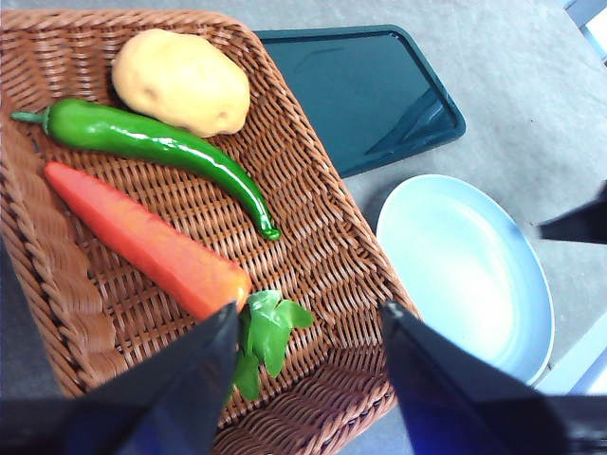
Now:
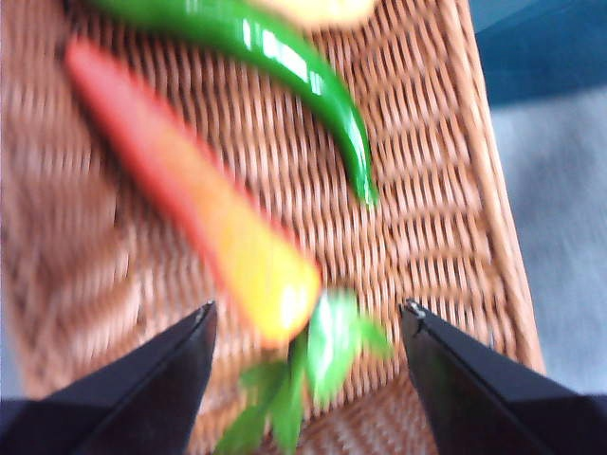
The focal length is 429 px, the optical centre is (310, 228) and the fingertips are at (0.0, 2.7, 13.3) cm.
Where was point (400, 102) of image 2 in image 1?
[277, 171]
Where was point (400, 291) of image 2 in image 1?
[313, 295]
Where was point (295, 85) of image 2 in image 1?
[206, 171]
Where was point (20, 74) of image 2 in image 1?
[24, 181]
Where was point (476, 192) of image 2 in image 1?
[340, 211]
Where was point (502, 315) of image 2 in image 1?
[378, 279]
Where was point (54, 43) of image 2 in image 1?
[36, 167]
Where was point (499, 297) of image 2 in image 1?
[373, 268]
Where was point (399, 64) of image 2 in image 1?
[271, 150]
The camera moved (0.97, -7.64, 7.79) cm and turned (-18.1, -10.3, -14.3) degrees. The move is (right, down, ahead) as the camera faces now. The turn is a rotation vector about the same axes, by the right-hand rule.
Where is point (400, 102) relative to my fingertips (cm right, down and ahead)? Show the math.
In image 1: (277, 171)
Lens distortion: small
Corrected for the turn = (277, 171) rotated by (18.1, 10.3, 14.3) degrees = (390, 25)
Shift in y = 25 - 102 = -77 px
Pixels from centre = 25 - 228 = -203 px
Depth = (focal length × move down - pixels from centre × move ahead) / shift = (429 × (-7.64) - (-203) × 7.79) / (-77) = (-3277.56 - (-1581.37)) / (-77) = -1696.19 / (-77) = 22.0 cm
Right of the camera = (x - centre x) × depth / focal length = (400 - 310) × 22.0 / 429 = 4.6 cm
Down from the camera = (y - centre y) × depth / focal length = (102 - 228) × 22.0 / 429 = -6.5 cm
Offset = (right, down, depth) - fingertips = (4.6, -6.5, 22.0) - (0.0, 2.7, 13.3) = (4.6, -9.2, 8.7) cm
Is that point where the fingertips would close? no
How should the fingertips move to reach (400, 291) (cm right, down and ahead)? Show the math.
In image 1: (313, 295)
Lens distortion: small
Corrected for the turn = (313, 295) rotated by (18.1, 10.3, 14.3) degrees = (391, 168)
Shift in y = 168 - 291 = -123 px
Pixels from centre = 168 - 228 = -60 px
Depth = (focal length × move down - pixels from centre × move ahead) / shift = (429 × (-7.64) - (-60) × 7.79) / (-123) = (-3277.56 - (-467.4)) / (-123) = -2810.16 / (-123) = 22.8 cm
Right of the camera = (x - centre x) × depth / focal length = (400 - 310) × 22.8 / 429 = 4.8 cm
Down from the camera = (y - centre y) × depth / focal length = (291 - 228) × 22.8 / 429 = 3.3 cm
Offset = (right, down, depth) - fingertips = (4.8, 3.3, 22.8) - (0.0, 2.7, 13.3) = (4.8, 0.6, 9.5) cm
Is that point where the fingertips would close? no
